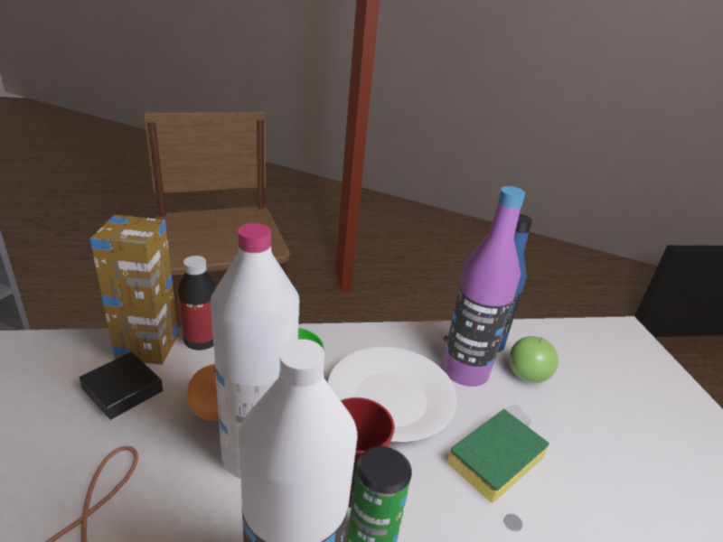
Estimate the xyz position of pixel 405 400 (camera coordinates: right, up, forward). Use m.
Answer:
(0.062, -0.184, 0.751)

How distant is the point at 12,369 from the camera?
0.736 m

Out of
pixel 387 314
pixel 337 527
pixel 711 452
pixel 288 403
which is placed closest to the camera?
pixel 288 403

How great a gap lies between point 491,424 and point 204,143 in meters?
1.604

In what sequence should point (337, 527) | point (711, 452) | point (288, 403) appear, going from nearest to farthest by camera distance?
point (288, 403), point (337, 527), point (711, 452)

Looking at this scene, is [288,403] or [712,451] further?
[712,451]

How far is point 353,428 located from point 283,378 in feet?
0.265

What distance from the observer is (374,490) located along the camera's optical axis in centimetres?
47.9

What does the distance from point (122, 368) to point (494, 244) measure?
53.0 centimetres

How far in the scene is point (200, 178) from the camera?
200.9 centimetres

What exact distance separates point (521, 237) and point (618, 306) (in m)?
2.154

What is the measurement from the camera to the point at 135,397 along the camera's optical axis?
694mm

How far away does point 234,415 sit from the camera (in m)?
0.570

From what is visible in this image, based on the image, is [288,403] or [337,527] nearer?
[288,403]

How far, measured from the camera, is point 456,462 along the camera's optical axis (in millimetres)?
653

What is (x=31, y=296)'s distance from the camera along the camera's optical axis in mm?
2269

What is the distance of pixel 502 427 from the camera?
0.691m

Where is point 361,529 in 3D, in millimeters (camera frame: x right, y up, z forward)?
(0, -253, 517)

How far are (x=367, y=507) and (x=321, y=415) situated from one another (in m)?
0.182

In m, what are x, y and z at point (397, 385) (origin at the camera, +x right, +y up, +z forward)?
(0.052, -0.168, 0.775)

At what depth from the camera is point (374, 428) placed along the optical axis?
611 millimetres

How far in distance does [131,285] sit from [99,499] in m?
0.260

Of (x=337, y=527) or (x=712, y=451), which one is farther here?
(x=712, y=451)
